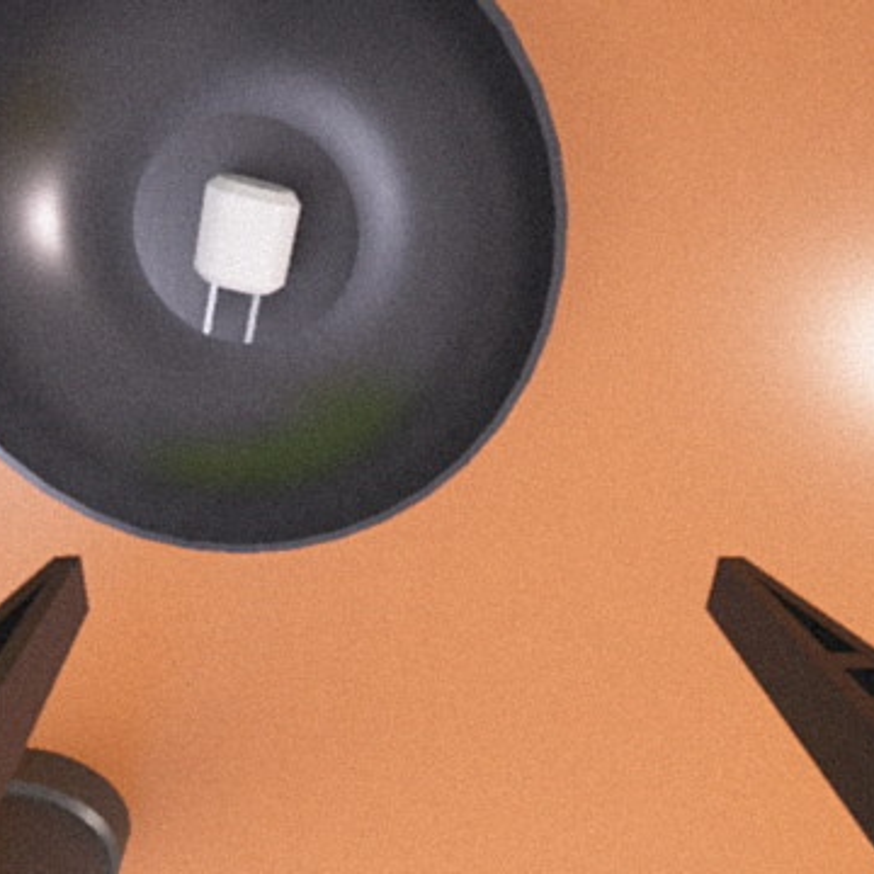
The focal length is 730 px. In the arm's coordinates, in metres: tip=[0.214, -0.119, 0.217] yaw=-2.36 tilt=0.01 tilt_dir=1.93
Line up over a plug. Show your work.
Plug: at (243, 239)
Going straight down, the gripper lands at: (366, 315)
Gap right in the picture: about -0.036 m
Gap up in the picture: about 0.027 m
Picture right, in the arm's axes = (cos(yaw), sin(yaw)) = (cos(-2.36), sin(-2.36)) = (-0.710, -0.704)
Picture up, in the arm's axes = (-sin(yaw), cos(yaw)) = (0.704, -0.710)
Move = gap right * picture right + gap up * picture up = -0.036 * (-0.710, -0.704) + 0.027 * (0.704, -0.710) = (0.045, 0.006) m
Goal = tip + move = (0.214, -0.119) + (0.045, 0.006) = (0.259, -0.113) m
Length of the move = sqrt(0.045^2 + 0.006^2) = 0.045 m
Lined up to begin with (within 0.02 m)? 0.045 >= 0.02, so no
